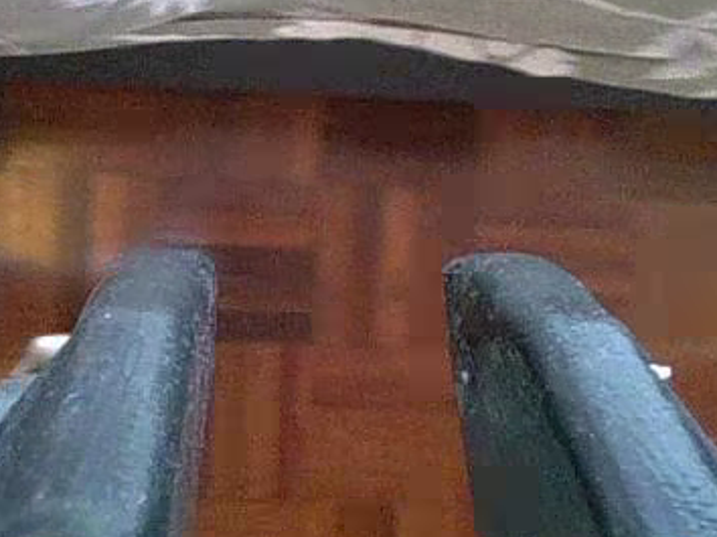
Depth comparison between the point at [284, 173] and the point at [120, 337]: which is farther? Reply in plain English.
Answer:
The point at [284, 173] is the farther one.
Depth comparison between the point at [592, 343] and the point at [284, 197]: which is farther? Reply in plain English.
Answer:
The point at [284, 197] is the farther one.
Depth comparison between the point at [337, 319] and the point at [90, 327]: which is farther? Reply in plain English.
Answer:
The point at [337, 319] is the farther one.
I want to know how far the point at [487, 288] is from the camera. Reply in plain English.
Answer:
Looks like 8.8 centimetres.
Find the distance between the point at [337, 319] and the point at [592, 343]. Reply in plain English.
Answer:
It's about 65.0 centimetres.
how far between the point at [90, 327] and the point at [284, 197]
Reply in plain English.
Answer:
It's about 63.8 centimetres.
